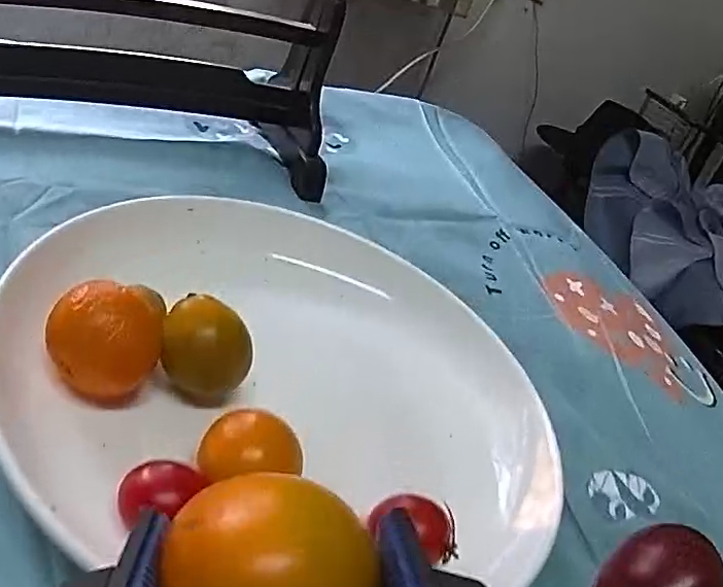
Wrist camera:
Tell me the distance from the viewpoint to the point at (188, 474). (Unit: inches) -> 7.6 in
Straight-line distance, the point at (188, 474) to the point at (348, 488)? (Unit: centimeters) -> 8.1 cm
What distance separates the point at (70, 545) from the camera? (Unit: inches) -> 6.0 in
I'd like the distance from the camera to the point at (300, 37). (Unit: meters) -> 0.455 m
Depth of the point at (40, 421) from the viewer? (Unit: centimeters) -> 20.6 cm
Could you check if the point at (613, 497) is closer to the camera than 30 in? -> yes
